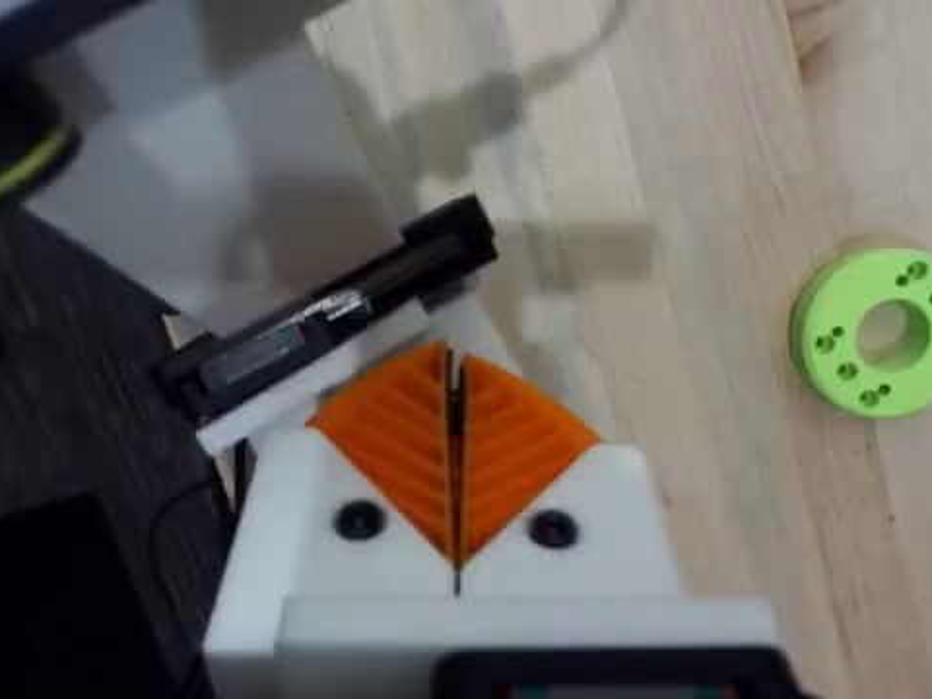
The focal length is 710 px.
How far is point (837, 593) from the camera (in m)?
0.404
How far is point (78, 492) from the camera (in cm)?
134.7
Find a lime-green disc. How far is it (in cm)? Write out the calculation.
Location: (888, 381)
Endpoints: (884, 249), (884, 416)
Size in the image = 416 − 249 = 167 px
Actual size ≈ 8.6 cm
Distance = focal length × actual size ÷ size in the image = 710 × 8.6 ÷ 167 = 36.6 cm
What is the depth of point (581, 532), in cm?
12.9
